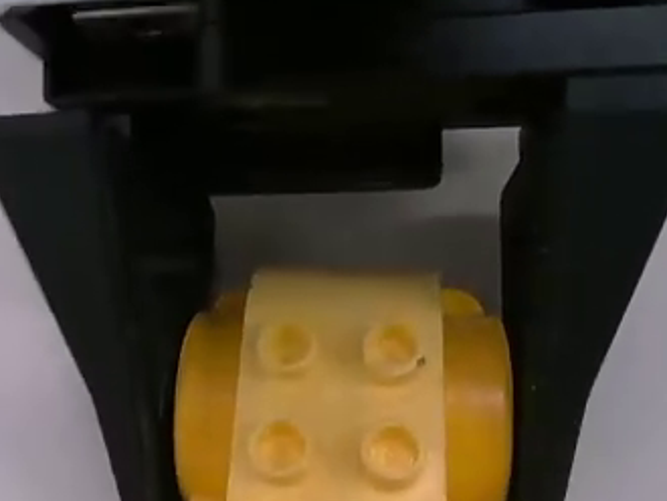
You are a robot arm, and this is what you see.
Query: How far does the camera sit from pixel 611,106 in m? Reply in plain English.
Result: I'd say 0.103 m.
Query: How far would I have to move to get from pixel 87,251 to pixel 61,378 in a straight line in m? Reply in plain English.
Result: Estimated: 0.061 m.
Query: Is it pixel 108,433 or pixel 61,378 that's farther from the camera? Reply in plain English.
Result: It's pixel 61,378.
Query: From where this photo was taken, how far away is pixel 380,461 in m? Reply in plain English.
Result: About 0.100 m.
